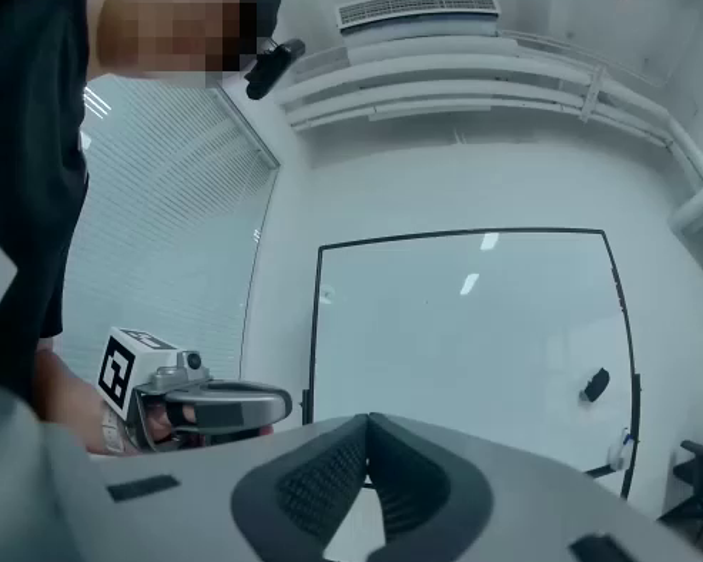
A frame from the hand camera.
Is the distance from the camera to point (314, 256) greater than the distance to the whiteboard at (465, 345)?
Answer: Yes
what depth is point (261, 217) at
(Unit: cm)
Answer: 110.4 centimeters from the camera.
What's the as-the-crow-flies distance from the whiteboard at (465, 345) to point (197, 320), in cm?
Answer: roughly 96.2 centimeters
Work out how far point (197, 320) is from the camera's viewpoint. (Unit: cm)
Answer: Looks like 72.3 centimeters.
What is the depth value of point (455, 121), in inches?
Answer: Roughly 54.6 inches from the viewpoint.
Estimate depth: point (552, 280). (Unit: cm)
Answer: About 57.7 centimeters from the camera.
